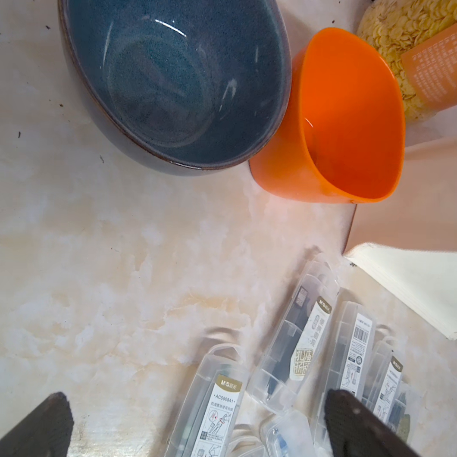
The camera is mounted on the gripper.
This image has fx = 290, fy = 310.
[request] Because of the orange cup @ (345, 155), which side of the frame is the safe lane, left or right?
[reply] left
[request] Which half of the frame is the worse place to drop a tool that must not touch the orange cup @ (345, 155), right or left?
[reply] right
